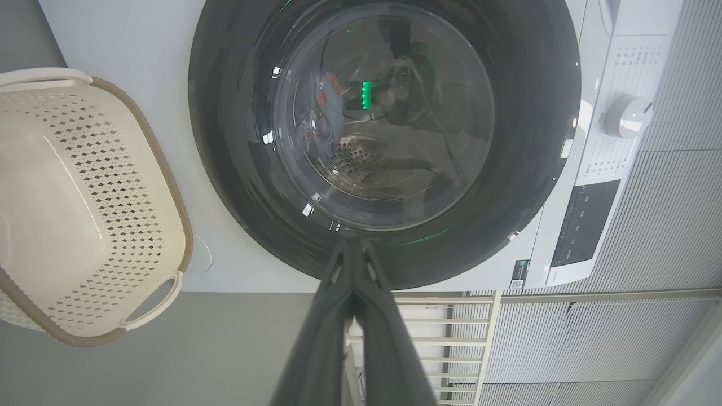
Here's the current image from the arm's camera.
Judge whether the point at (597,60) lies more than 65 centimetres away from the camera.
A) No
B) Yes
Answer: A)
